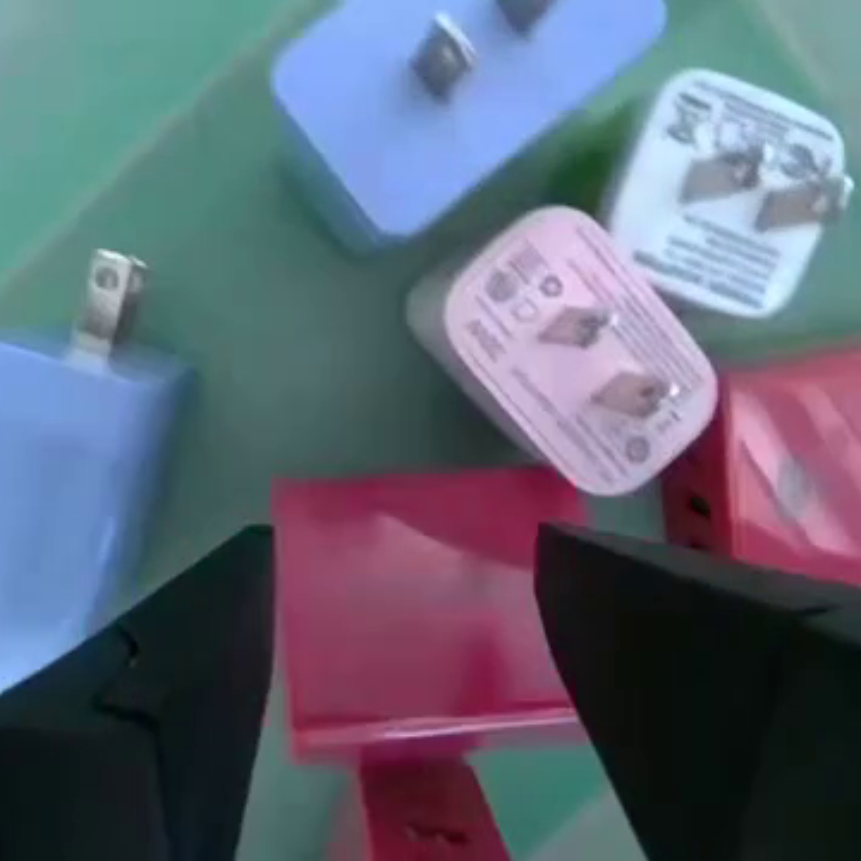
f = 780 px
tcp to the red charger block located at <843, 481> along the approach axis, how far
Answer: 0.030m.
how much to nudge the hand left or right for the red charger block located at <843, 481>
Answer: Right by 0.079m.
